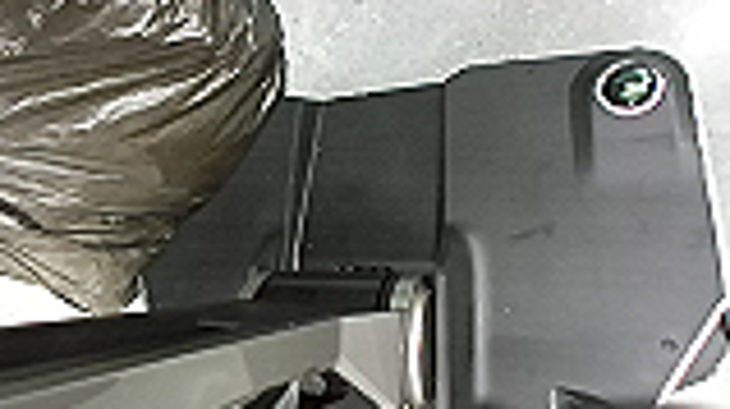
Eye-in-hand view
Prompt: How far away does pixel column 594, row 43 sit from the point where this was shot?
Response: 65.0 cm

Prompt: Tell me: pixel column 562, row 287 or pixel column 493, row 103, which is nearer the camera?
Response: Pixel column 562, row 287

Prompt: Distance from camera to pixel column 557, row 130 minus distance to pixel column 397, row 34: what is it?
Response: -35.3 cm

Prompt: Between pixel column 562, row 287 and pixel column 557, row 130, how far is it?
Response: 15.0 cm

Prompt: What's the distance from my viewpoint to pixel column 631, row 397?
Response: 34.2 cm

